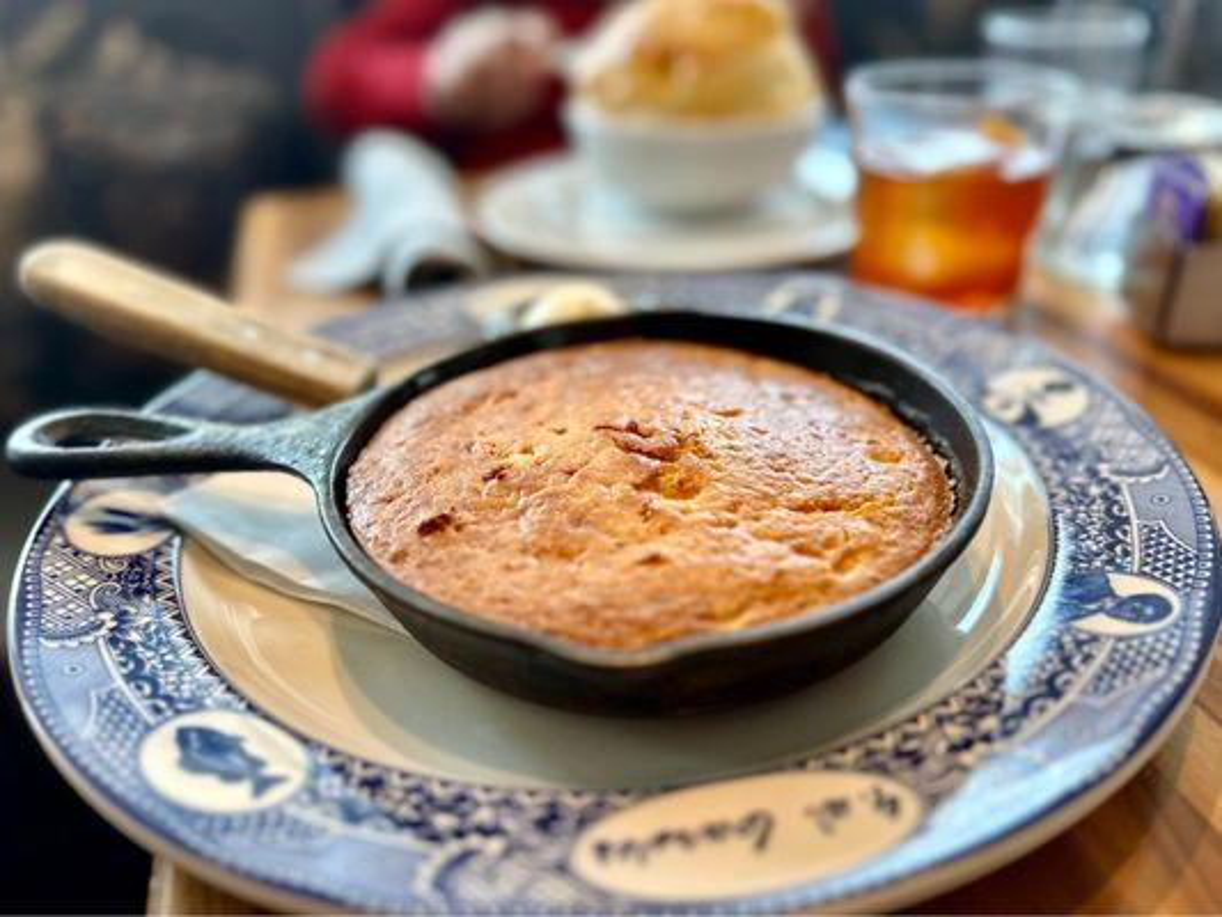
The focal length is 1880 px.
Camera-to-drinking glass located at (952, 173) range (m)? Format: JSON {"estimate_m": 0.729}
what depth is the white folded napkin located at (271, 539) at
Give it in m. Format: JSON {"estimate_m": 0.554}
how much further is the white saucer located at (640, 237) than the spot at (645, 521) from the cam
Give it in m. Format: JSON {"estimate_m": 0.306}
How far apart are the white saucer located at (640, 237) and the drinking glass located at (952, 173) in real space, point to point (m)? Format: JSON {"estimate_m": 0.142}
